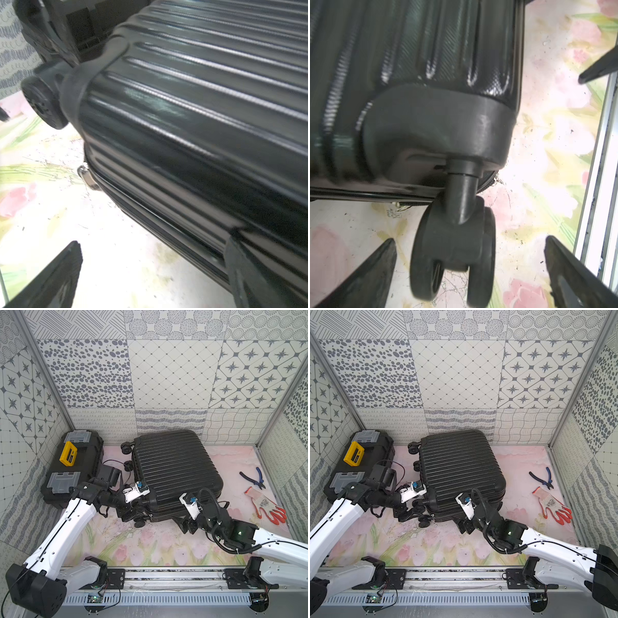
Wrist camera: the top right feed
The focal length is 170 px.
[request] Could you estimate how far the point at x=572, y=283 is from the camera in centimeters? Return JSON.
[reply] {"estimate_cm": 7.2}
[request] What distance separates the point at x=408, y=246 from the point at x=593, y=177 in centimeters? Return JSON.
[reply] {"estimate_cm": 32.4}
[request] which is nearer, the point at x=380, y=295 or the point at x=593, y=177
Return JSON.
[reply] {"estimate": "point at x=380, y=295"}
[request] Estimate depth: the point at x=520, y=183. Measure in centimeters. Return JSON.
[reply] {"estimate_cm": 28.8}
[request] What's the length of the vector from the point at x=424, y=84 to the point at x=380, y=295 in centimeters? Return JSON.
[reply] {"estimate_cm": 9.3}
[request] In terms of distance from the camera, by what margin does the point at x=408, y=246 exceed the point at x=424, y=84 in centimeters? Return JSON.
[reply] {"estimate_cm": 20.0}
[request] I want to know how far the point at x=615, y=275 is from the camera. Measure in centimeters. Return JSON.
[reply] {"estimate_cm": 25.8}
